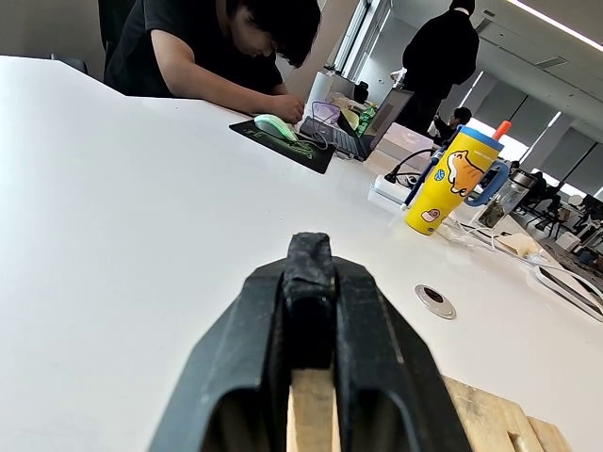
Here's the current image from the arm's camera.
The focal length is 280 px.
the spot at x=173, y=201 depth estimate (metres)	0.315
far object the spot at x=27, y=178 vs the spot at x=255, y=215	spot at x=255, y=215
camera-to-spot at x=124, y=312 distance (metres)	0.189
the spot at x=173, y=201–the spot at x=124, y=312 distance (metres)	0.159
